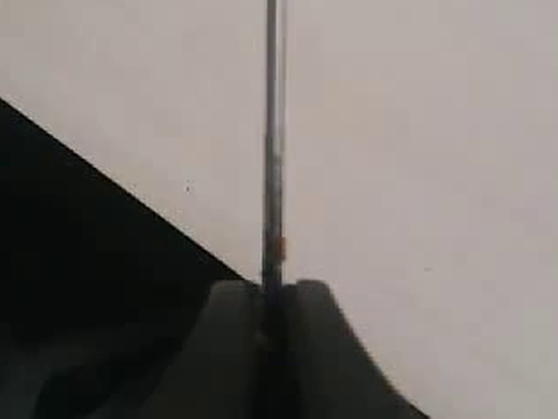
The range from the camera to the spot at (x=450, y=389) is 29.1 centimetres.
In camera coordinates, the spot at (x=136, y=116) has a depth of 31.1 centimetres.
Between the spot at (x=209, y=34) and the spot at (x=309, y=359), the one more in the foreground is the spot at (x=309, y=359).
The segment joining the spot at (x=300, y=243) and the spot at (x=209, y=34) has a length of 7.6 centimetres.
